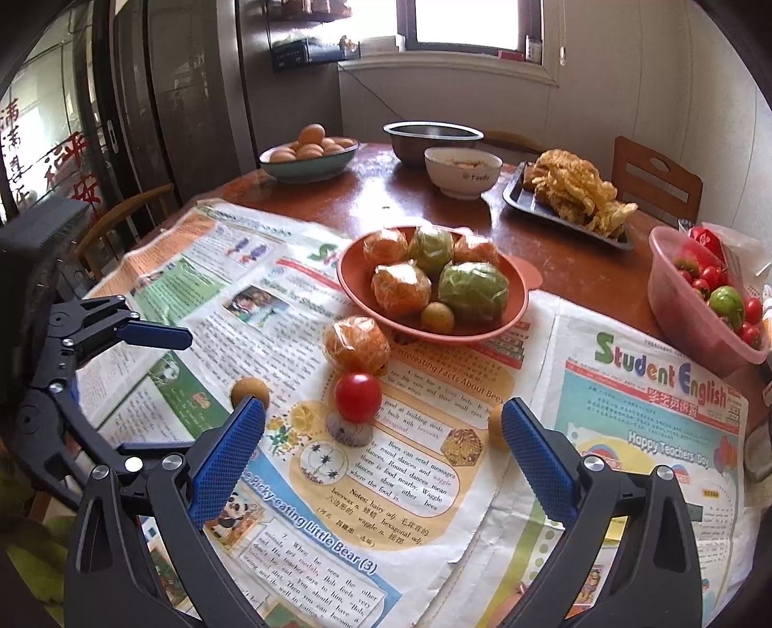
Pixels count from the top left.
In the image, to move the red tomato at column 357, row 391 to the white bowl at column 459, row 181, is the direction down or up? up
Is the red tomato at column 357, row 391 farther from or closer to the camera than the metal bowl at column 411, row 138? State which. closer
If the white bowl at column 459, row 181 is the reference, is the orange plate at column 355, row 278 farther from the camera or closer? closer
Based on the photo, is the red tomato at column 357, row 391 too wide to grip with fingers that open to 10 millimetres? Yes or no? yes
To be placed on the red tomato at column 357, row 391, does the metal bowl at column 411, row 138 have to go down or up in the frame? down
